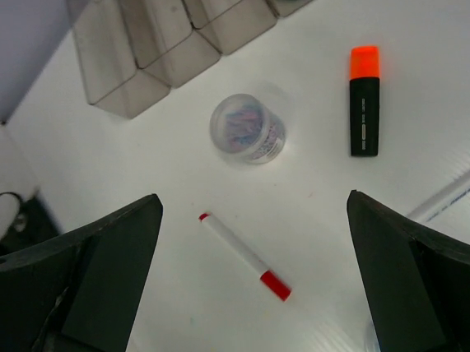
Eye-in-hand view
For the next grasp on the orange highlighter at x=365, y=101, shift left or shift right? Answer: right
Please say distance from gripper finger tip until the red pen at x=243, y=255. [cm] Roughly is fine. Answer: 19
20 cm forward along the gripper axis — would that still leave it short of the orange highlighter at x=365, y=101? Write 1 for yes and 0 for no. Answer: 0
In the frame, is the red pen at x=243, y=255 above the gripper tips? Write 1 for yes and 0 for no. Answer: 0
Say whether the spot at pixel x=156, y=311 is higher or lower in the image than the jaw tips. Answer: lower
